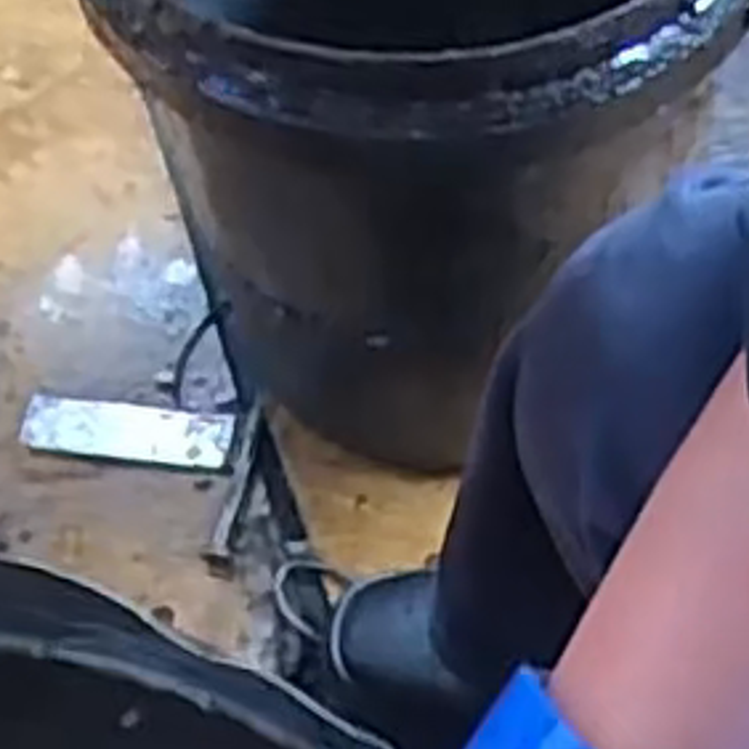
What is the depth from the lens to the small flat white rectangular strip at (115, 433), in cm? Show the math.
Opposite edges: (21, 420), (233, 444)
True size across the view ≈ 12.1 cm
Size in pixels = √((233 − 21)² + (444 − 420)²) = 213 px
Focal length ≈ 1560 px
Depth = focal length × true size / size in pixels = 1560 × 12.1 / 213 = 88.6 cm
